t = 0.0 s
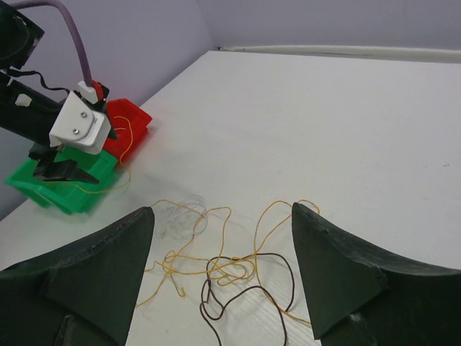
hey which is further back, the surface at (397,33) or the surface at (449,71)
surface at (397,33)
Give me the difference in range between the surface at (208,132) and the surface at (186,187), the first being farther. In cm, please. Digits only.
7.9
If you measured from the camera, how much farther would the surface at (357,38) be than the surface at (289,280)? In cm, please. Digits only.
24.6
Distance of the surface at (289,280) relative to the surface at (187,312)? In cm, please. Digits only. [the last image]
11.7
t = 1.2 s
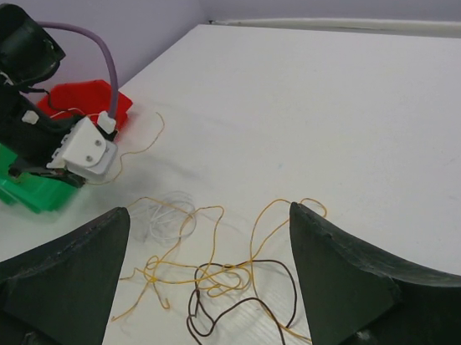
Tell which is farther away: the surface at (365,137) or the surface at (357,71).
surface at (357,71)
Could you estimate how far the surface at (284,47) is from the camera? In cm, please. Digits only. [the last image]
57.9
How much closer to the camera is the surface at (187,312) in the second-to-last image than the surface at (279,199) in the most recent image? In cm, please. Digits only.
5.6
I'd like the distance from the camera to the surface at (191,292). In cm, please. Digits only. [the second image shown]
32.5
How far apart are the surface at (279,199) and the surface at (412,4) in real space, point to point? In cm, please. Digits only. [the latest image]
37.3
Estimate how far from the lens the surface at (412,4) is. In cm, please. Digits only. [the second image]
48.8
